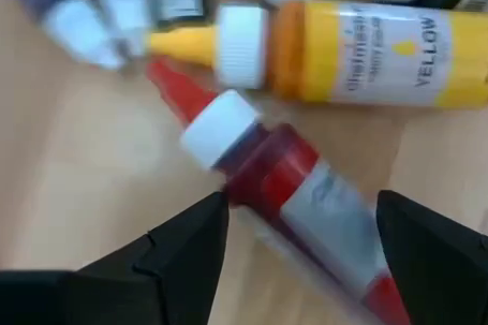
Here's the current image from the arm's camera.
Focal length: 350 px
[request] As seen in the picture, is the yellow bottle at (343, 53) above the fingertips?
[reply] Yes.
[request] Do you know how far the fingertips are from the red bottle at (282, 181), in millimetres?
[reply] 12 mm.
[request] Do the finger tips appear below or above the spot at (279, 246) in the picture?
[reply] Above.
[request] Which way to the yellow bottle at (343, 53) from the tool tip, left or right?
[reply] Right.
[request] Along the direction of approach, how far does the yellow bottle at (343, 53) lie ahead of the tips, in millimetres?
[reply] 12 mm.
